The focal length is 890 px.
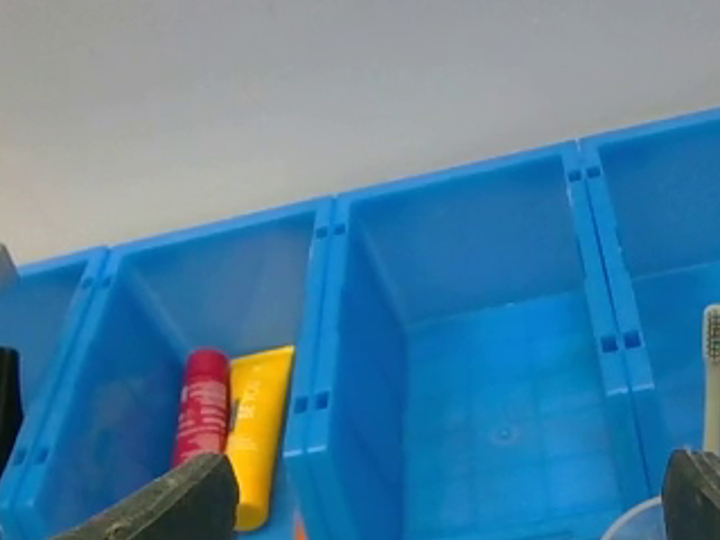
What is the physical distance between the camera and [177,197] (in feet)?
2.537

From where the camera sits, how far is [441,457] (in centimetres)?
52.2

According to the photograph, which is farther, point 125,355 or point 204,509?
point 125,355

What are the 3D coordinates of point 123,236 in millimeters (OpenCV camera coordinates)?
(-199, -27, 798)

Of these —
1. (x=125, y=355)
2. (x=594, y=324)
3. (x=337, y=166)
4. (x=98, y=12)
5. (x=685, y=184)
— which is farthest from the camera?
(x=337, y=166)

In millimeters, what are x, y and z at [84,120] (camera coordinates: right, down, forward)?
(-208, -112, 730)

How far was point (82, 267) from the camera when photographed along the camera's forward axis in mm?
603

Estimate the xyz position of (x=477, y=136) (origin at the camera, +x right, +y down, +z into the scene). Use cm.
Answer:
(9.6, -10.7, 73.0)

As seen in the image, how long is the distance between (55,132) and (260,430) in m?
0.320

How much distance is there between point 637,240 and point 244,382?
0.897 feet

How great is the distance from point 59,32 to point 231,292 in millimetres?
237

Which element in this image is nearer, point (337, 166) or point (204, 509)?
point (204, 509)

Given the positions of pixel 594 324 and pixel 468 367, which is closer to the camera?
pixel 594 324

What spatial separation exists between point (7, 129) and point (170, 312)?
229 mm

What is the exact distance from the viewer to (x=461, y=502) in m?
0.493

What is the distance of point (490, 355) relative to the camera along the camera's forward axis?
1.870 feet

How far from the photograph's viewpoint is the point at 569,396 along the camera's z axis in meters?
0.522

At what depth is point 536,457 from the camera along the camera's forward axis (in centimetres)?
49.8

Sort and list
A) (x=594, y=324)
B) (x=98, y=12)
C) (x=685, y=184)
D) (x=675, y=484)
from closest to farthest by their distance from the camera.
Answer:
(x=675, y=484) < (x=594, y=324) < (x=685, y=184) < (x=98, y=12)

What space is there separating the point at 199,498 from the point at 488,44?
1.959 feet

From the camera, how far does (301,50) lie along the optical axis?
69.0 centimetres

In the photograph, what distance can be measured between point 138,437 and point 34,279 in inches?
5.67

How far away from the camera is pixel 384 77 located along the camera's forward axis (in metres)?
0.700
